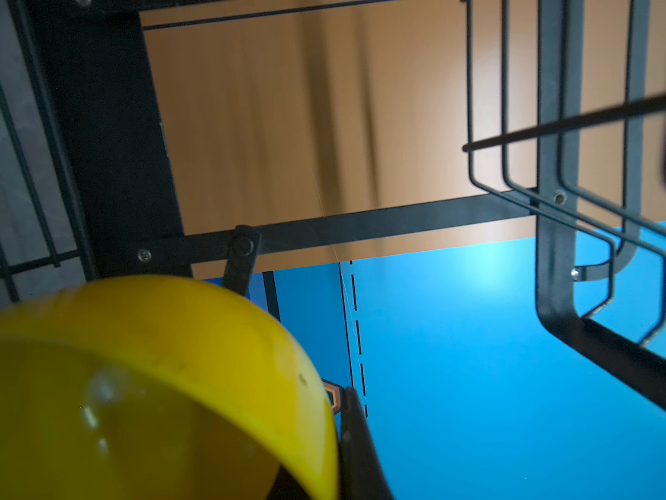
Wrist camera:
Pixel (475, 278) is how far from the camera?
29.2 cm
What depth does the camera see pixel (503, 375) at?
31.6 cm
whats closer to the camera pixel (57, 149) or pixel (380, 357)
Pixel (57, 149)
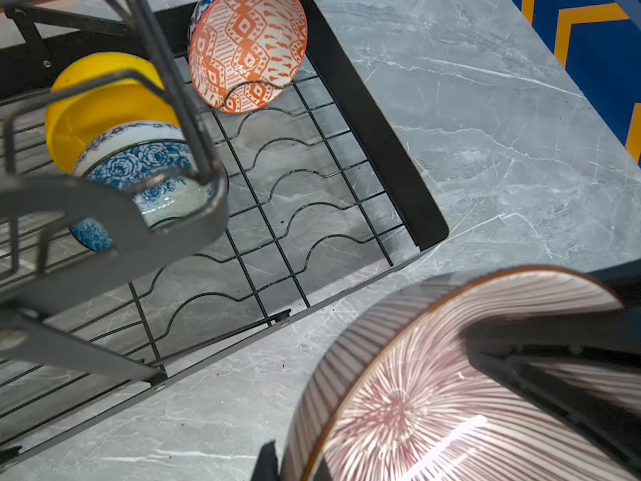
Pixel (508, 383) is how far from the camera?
12.1 cm
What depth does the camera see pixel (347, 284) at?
34.6 cm
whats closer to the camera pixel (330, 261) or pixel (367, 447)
Pixel (367, 447)
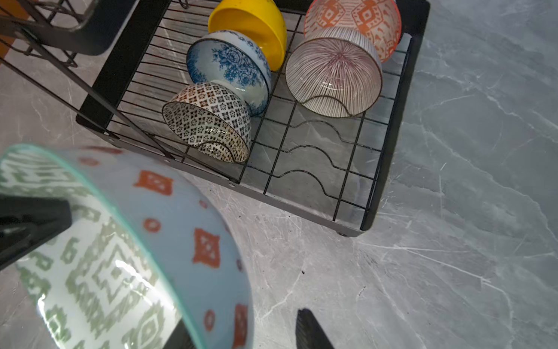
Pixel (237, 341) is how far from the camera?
6.8 cm
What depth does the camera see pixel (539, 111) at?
35.3 cm
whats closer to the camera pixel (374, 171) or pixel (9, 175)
Pixel (9, 175)
